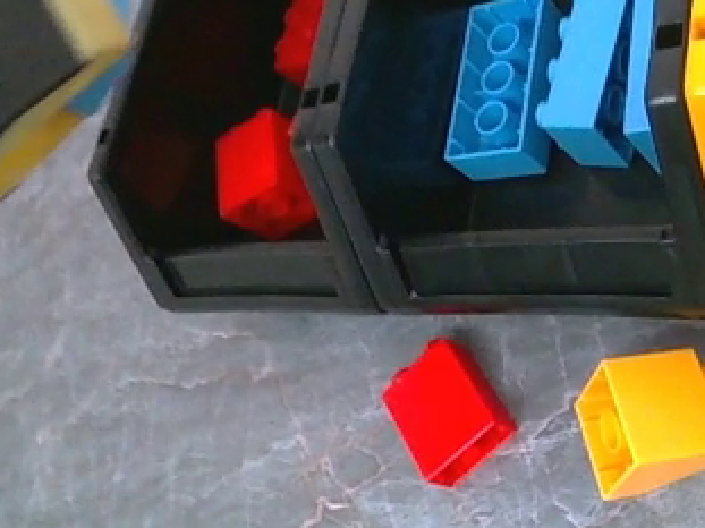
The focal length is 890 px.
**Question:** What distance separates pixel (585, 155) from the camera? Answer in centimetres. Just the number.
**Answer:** 28.8

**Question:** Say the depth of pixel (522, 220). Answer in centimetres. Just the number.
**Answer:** 31.2

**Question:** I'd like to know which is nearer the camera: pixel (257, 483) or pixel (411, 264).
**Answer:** pixel (411, 264)

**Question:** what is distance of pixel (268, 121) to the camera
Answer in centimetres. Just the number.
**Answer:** 37.4

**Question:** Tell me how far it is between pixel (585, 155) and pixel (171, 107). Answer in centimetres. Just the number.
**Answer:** 18.2

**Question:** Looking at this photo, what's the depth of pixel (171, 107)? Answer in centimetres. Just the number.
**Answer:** 38.3

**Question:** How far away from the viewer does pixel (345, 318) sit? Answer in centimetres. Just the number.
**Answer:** 35.6

